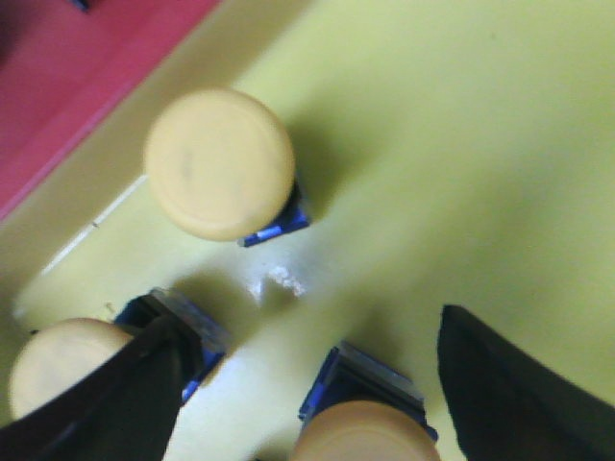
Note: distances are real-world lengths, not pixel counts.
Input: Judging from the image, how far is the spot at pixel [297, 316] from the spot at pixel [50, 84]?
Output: Straight line: 15.1 centimeters.
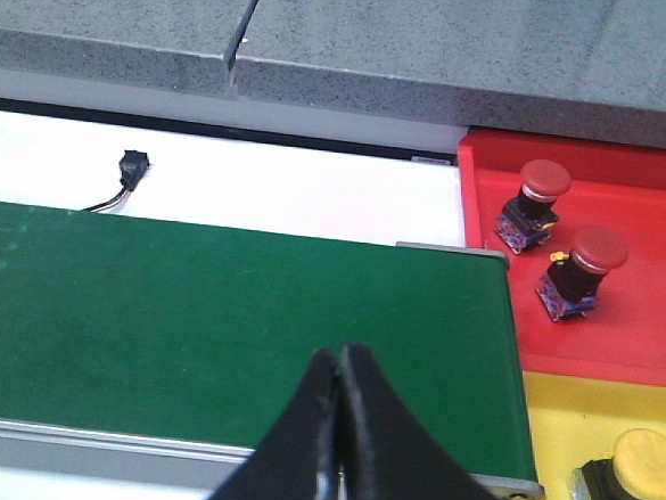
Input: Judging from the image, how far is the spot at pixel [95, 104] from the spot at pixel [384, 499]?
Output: Straight line: 57.9 centimeters.
